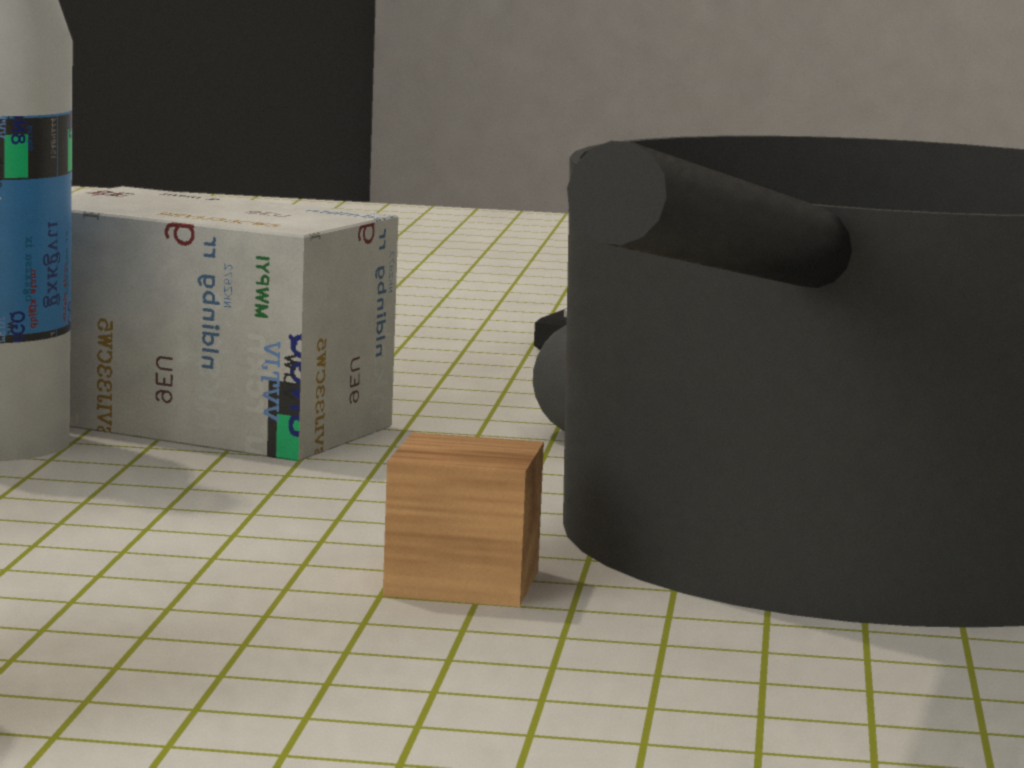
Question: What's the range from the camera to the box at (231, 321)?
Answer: 0.878m

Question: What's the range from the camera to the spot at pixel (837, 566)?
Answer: 0.711m

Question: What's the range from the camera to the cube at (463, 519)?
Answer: 0.712m

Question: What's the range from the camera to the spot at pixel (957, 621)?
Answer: 0.712m

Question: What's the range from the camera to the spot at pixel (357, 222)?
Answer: 0.897m

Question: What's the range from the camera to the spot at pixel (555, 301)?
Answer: 1.225m

